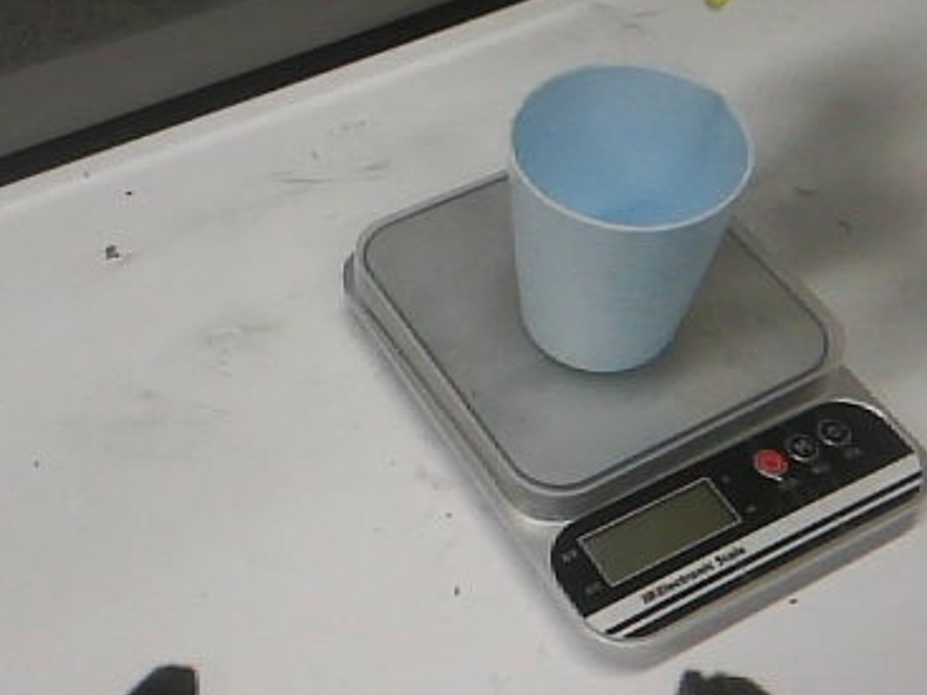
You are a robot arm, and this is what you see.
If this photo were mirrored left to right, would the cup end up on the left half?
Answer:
yes
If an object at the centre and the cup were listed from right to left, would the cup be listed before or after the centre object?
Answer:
before
